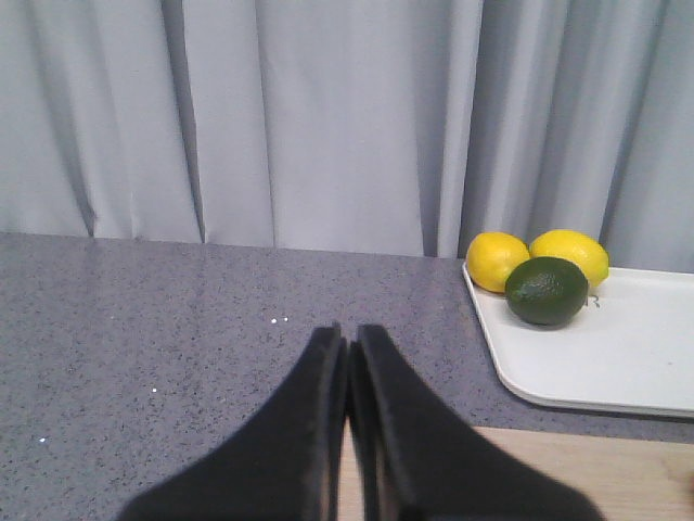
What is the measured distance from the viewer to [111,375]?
41.9cm

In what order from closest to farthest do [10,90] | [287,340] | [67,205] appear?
[287,340] → [10,90] → [67,205]

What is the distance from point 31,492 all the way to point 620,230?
682 millimetres

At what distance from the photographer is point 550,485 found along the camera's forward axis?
62mm

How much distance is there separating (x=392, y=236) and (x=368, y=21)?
0.828 feet

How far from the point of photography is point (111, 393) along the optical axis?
39.9 cm

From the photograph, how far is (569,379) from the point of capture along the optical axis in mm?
440

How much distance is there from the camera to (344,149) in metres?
0.632

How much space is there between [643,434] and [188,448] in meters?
0.321

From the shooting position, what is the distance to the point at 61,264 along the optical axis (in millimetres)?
597

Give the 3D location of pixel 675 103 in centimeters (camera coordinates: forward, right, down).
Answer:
(63.1, 38.5, -15.6)

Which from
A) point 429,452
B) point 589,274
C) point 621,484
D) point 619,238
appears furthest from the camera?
point 619,238

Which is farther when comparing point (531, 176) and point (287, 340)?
point (531, 176)

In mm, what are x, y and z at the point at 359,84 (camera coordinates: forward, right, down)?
(599, 13, -171)

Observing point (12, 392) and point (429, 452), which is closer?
point (429, 452)

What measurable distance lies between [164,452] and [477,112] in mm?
503

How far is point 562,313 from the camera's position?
1.621 feet

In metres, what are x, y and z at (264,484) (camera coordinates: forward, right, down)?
(0.061, -0.010, 0.028)

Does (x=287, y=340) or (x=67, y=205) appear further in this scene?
(x=67, y=205)

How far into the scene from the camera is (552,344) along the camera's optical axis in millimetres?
490

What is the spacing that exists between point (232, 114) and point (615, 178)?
0.479m

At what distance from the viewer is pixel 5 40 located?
0.580m

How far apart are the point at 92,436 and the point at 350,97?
0.421 metres
